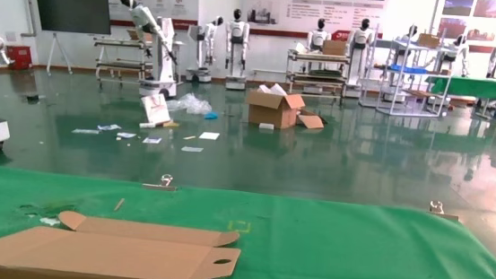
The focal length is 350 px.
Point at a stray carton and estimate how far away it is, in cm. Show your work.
Location: (274, 109)
Edge pixels: (249, 108), (297, 112)
Size in the image = sqrt((297 - 249)^2 + (112 - 108)^2) = 48 px
True size: about 56.8 cm
Depth = focal length * true size / size in the image = 350 * 56.8 / 48 = 414.2 cm
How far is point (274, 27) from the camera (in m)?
5.654
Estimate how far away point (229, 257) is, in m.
0.493
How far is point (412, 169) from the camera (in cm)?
332.8
